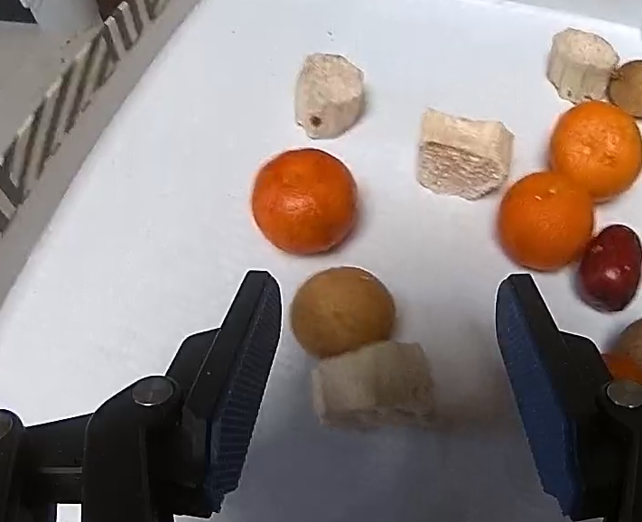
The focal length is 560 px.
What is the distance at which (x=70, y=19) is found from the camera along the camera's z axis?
5.116ft

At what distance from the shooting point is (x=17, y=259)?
0.572 ft

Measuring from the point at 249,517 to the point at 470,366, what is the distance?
0.075 m

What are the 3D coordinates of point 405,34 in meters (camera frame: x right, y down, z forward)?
(0.037, -0.099, 0.228)

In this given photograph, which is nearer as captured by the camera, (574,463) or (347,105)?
(574,463)

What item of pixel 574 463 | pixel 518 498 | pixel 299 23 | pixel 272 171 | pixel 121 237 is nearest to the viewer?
pixel 574 463

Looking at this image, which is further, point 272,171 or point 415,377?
point 272,171

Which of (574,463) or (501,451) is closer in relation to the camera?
(574,463)

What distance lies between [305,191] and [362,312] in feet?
0.133

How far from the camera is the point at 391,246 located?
17.6cm

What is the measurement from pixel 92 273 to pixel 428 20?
17.8 cm

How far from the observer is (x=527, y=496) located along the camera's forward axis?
0.133 meters

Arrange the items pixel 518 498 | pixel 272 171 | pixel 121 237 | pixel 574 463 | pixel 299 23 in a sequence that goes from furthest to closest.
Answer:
pixel 299 23 > pixel 121 237 > pixel 272 171 > pixel 518 498 > pixel 574 463

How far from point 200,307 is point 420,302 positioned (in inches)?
2.63

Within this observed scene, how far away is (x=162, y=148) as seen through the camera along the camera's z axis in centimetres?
20.3

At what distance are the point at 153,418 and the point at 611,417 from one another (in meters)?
0.068

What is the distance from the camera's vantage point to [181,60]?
22.9 cm

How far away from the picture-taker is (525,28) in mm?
227

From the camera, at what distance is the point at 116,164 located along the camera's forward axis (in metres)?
0.200

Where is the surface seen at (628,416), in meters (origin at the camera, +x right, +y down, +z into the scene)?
(0.044, 0.025, 0.072)

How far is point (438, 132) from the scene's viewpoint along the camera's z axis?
0.170 m

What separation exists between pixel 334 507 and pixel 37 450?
84mm

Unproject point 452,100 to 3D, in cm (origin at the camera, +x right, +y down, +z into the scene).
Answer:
(5.1, -6.2, 20.6)
